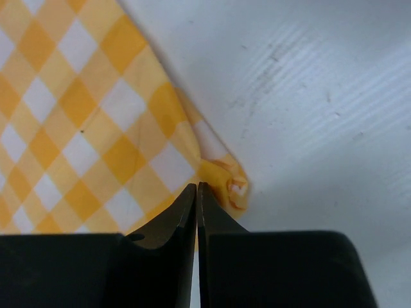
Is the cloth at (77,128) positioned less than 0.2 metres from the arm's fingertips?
yes
